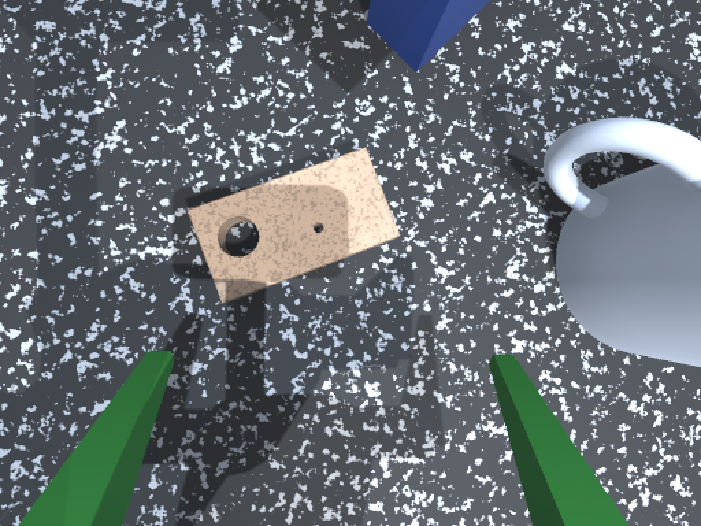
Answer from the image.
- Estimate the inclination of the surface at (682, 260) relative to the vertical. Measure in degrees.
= 0
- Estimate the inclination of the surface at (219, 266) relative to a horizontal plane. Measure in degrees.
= 0
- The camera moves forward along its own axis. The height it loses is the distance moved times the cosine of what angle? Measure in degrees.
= 6
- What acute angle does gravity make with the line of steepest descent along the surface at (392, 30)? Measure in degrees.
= 0
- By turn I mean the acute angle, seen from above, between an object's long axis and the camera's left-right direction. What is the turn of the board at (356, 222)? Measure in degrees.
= 21
